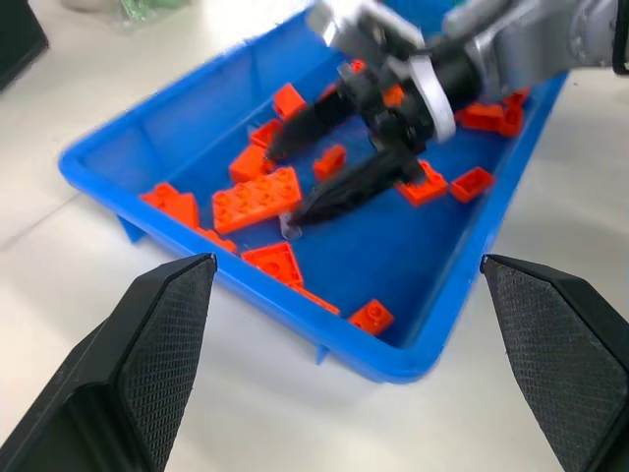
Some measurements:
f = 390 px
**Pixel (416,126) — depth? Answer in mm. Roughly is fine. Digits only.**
224

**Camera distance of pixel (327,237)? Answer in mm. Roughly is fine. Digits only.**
258

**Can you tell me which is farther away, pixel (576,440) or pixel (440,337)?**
pixel (440,337)

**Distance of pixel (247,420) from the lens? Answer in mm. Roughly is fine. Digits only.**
191

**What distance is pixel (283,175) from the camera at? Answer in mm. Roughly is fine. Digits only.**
264

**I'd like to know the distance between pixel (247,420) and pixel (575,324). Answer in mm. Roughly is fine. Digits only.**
165

